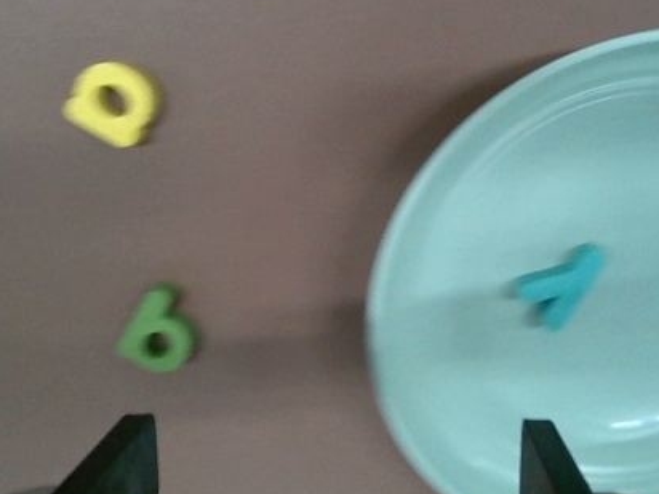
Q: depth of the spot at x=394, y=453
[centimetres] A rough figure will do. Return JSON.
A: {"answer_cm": 26}
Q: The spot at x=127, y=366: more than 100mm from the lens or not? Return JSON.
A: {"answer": true}
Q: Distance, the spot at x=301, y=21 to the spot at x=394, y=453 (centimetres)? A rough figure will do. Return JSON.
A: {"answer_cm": 17}
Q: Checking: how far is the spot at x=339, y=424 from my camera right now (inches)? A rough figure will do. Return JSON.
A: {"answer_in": 10}
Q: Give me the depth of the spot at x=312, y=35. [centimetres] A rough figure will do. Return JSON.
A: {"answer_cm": 20}
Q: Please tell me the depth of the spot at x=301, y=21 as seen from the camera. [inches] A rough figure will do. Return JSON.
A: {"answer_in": 8}
